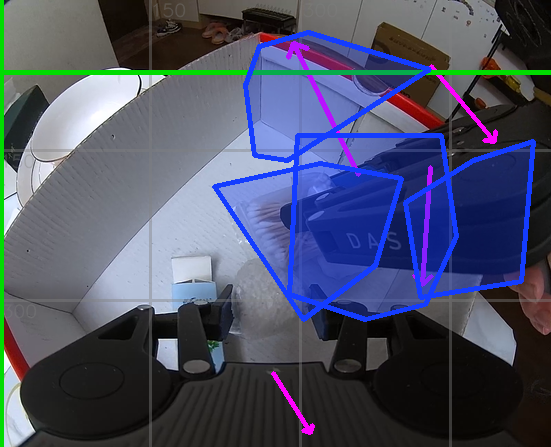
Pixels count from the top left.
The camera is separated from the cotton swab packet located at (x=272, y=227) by 173 mm.
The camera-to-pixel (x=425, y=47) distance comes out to 955 mm.
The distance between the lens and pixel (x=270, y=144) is 252 mm.
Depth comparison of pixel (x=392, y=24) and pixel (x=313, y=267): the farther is pixel (x=392, y=24).
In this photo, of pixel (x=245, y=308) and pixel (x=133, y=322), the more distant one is pixel (x=245, y=308).
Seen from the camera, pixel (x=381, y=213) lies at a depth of 65 mm.
